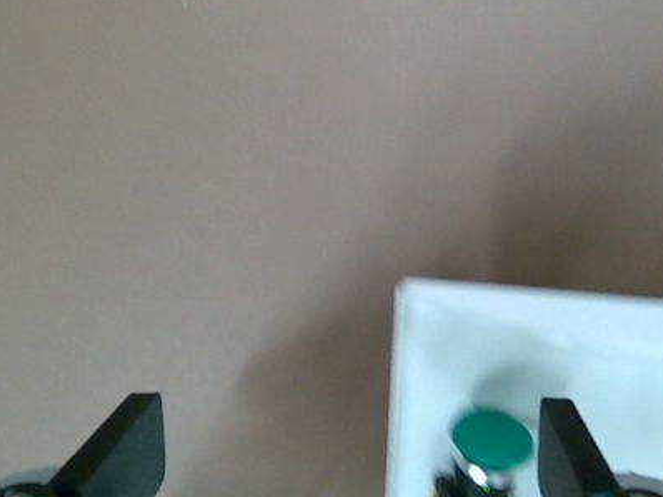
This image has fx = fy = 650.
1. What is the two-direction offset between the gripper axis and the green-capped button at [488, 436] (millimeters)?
The gripper should go 51 millimeters right and 66 millimeters down.
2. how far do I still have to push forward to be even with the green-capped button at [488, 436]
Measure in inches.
4 inches ahead.
